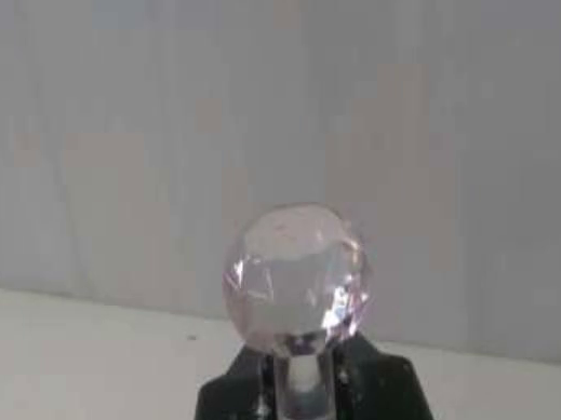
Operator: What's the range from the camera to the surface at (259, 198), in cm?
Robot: About 43.3 centimetres.
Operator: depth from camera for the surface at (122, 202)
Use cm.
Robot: About 50.8 centimetres.
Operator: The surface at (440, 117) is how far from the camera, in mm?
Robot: About 354 millimetres.
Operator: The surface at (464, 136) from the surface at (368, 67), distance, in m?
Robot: About 0.073 metres.
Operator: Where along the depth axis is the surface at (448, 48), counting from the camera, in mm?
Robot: About 342 millimetres.
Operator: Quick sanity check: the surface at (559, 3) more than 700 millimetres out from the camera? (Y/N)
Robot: N.
